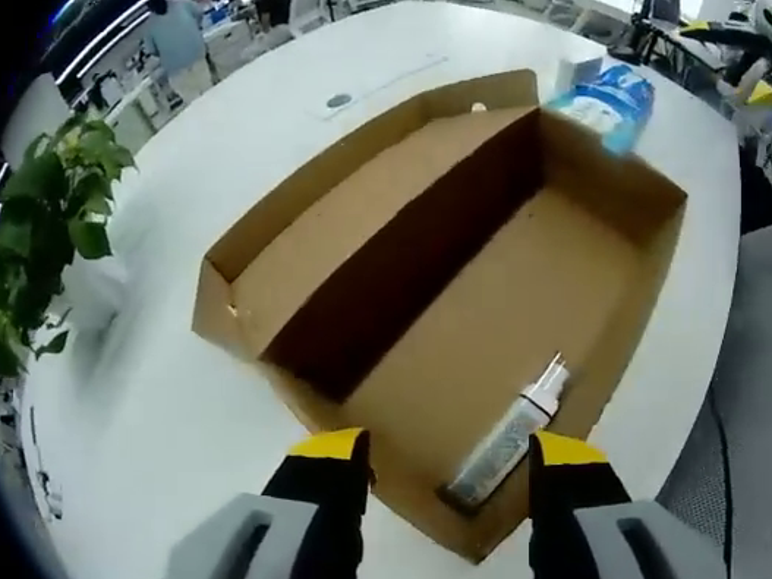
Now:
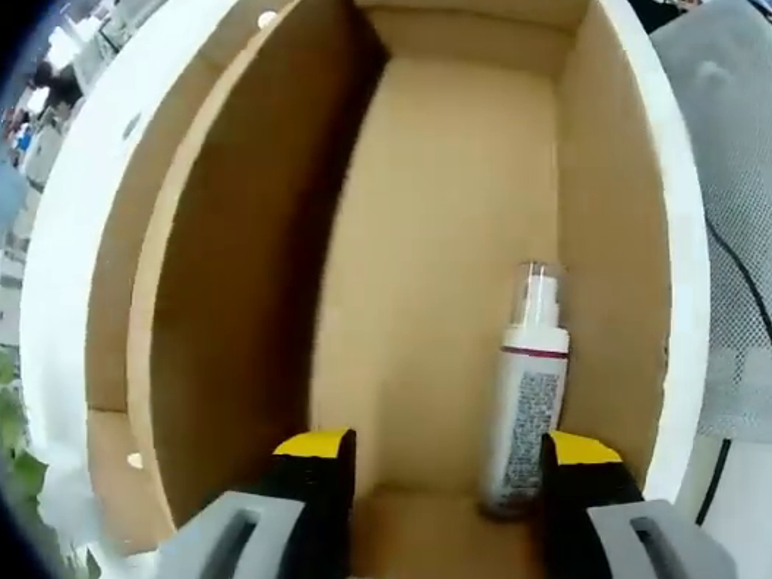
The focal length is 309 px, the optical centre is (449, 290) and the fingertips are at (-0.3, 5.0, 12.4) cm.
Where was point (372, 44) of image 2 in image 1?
[537, 167]
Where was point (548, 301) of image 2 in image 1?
[558, 381]
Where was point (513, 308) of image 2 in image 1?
[535, 376]
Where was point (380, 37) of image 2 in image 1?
[544, 164]
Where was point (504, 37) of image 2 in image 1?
[619, 205]
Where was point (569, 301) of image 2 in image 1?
[570, 389]
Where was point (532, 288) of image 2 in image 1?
[553, 368]
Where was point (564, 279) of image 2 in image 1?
[575, 376]
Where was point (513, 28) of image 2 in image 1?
[627, 201]
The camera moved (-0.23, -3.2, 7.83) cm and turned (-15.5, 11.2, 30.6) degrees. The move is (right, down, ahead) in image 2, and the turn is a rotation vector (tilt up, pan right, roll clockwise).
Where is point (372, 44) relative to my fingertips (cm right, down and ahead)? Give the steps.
In image 1: (537, 167)
Lens distortion: too large to triangulate
Depth by eye ≈ 16.2 cm
Right of the camera ≈ -5.5 cm
Down from the camera ≈ -17.5 cm
From the fingertips = (right, down, depth) − fingertips = (-5.5, -17.5, 16.2) − (-0.3, 5.0, 12.4) = (-5.2, -22.5, 3.8) cm
If I closed now, would that point be between the fingertips? no
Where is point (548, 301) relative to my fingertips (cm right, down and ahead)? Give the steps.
In image 1: (558, 381)
Lens distortion: small
Without the rotation = (558, 381) rotated by (15.5, -11.2, -30.6) degrees = (502, 249)
Shift in y = 249 − 301 = -52 px
Pixels from centre = 249 − 290 = -41 px
Depth = (focal length × move down − pixels from centre × move ahead) ÷ shift = (309 × (-3.2) − (-41) × 7.83) ÷ (-52) = (-988.8 − (-321.03)) ÷ (-52) = -667.77 ÷ (-52) = 12.8 cm
Right of the camera = (x − centre x) × depth ÷ focal length = (548 − 449) × 12.8 ÷ 309 = 4.1 cm
Down from the camera = (y − centre y) × depth ÷ focal length = (301 − 290) × 12.8 ÷ 309 = 0.5 cm
From the fingertips = (right, down, depth) − fingertips = (4.1, 0.5, 12.8) − (-0.3, 5.0, 12.4) = (4.4, -4.5, 0.4) cm
If I closed now, would that point be between the fingertips? no
